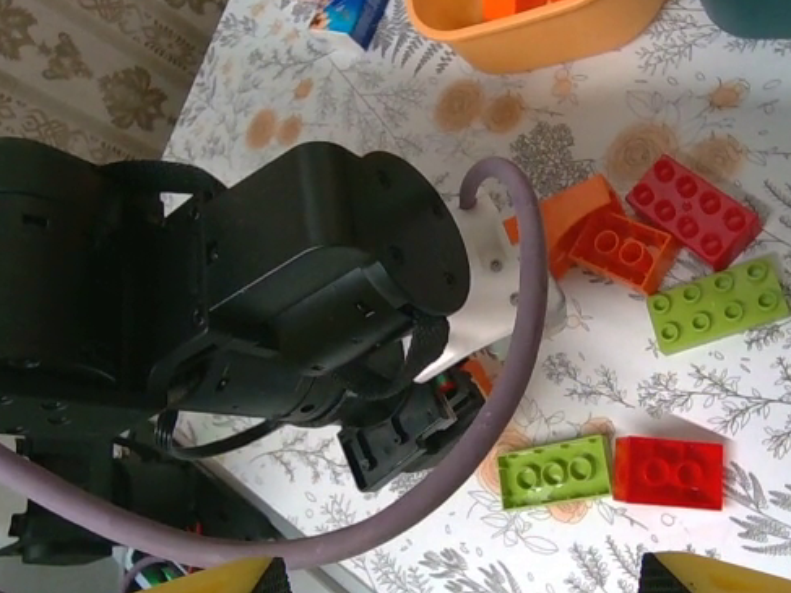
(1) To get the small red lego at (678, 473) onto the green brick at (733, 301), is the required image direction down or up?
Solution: Up
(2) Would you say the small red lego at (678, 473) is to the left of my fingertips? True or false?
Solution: False
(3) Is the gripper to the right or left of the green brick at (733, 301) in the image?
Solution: Left
